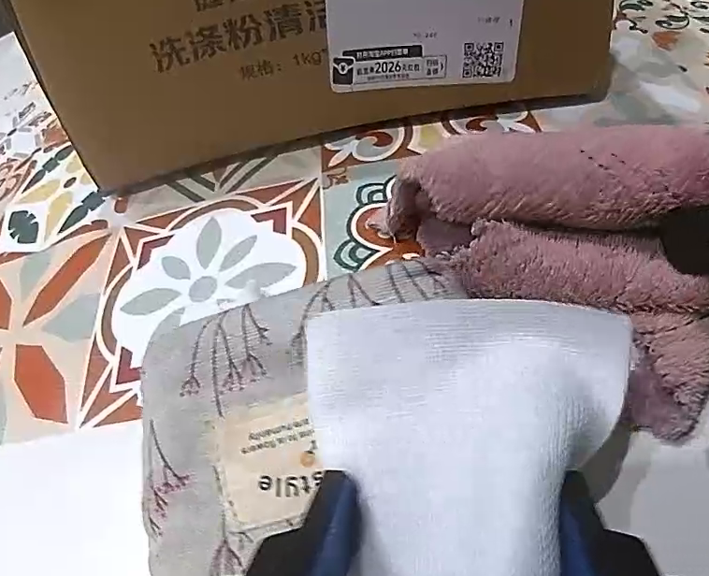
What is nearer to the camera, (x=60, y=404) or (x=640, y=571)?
(x=640, y=571)

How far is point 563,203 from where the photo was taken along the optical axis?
0.15m

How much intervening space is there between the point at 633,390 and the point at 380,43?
15.2 centimetres

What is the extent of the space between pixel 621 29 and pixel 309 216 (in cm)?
21.4

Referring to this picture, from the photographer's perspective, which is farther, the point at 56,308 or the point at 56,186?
the point at 56,186

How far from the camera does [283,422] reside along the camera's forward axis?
0.14m

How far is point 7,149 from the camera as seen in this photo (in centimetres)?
32.8

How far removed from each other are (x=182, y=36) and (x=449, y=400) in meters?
0.16

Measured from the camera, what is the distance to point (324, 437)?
0.12 meters

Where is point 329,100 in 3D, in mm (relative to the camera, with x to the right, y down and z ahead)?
(-12, -75, 222)

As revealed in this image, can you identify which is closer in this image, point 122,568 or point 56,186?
point 122,568

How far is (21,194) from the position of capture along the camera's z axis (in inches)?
11.04

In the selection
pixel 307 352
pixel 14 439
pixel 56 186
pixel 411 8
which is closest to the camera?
pixel 307 352

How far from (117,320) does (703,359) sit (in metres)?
0.19

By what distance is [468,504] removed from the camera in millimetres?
108

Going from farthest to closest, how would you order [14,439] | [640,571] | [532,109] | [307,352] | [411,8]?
[532,109] → [411,8] → [14,439] → [307,352] → [640,571]

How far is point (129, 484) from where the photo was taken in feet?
0.50

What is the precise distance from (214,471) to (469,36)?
0.17 metres

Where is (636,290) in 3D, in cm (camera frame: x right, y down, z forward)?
(7.6, 0.0, 14.2)

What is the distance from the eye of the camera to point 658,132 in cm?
14.5

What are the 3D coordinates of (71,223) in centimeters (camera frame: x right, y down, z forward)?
(-13.3, -3.2, 24.6)

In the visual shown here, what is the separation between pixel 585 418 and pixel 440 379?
0.108 feet

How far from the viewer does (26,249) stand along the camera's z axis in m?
0.24
